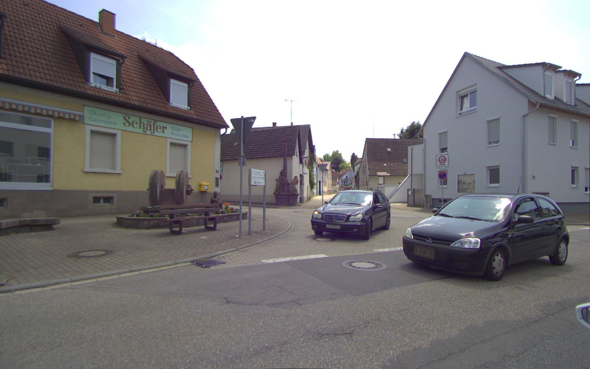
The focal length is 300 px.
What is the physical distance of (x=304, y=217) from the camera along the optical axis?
1377 centimetres

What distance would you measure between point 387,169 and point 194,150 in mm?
33625

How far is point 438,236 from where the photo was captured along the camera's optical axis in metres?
5.73

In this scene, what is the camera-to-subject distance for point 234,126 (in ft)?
27.8

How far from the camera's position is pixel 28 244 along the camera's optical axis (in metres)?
6.62

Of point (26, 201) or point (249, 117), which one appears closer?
point (249, 117)

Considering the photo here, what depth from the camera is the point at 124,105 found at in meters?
13.4

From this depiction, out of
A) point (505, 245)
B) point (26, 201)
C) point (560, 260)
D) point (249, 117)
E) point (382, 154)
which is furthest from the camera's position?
point (382, 154)

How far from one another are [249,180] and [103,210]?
26.1 feet

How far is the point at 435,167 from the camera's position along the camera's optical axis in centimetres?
2495

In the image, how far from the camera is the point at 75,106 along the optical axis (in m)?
12.0

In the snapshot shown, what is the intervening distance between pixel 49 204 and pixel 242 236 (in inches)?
333

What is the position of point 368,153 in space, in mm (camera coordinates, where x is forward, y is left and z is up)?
(46792, -11003, 4950)

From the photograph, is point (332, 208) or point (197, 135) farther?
point (197, 135)

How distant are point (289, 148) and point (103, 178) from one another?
585 inches

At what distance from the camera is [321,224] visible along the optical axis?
8.69 m

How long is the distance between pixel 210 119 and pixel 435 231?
548 inches

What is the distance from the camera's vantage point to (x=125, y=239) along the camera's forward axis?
7.35 meters

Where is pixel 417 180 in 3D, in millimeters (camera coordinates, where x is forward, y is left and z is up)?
(36319, -14416, 785)

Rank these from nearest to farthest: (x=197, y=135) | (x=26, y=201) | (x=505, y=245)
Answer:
(x=505, y=245) → (x=26, y=201) → (x=197, y=135)

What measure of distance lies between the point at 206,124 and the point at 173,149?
7.73ft

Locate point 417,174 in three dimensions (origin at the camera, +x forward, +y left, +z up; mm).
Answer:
(36339, -14418, 1384)

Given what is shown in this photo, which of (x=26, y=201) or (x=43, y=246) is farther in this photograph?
(x=26, y=201)
